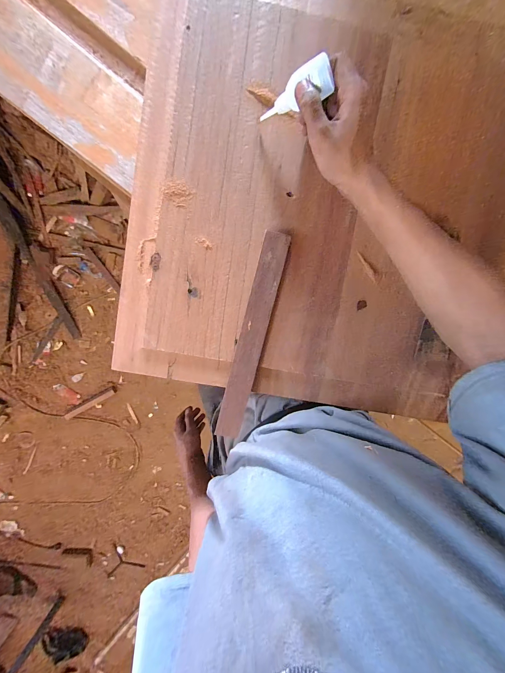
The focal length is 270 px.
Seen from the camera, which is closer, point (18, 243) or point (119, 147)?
point (119, 147)

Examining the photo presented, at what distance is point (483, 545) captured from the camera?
0.572 ft

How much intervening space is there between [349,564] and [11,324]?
179.0cm

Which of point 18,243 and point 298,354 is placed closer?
point 298,354

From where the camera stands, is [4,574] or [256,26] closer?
[256,26]

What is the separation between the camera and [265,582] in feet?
0.680

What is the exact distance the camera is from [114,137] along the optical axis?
0.352 m

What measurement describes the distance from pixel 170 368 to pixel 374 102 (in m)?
0.432

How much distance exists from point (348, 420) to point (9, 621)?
9.094 feet

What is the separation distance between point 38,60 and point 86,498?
200.4 centimetres

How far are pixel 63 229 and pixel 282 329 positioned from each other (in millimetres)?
1417

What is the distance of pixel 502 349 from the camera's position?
25.7 centimetres

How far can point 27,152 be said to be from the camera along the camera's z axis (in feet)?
3.907

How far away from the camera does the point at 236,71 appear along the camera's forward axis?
0.329 m

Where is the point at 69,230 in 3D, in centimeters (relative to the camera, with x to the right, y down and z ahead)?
(-87.8, -50.9, 130.5)

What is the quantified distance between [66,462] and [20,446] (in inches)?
10.41

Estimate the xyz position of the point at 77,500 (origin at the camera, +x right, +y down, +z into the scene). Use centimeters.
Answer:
(-107.5, 101.1, 166.7)

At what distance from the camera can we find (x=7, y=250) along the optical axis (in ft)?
4.112

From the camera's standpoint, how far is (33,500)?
164.4 centimetres

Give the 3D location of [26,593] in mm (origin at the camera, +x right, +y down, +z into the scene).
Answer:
(-1480, 1684, 1775)

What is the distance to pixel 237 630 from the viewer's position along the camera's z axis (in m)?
0.193

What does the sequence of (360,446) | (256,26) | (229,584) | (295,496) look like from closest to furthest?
(229,584), (295,496), (360,446), (256,26)

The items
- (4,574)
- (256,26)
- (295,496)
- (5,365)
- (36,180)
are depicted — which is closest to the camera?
(295,496)
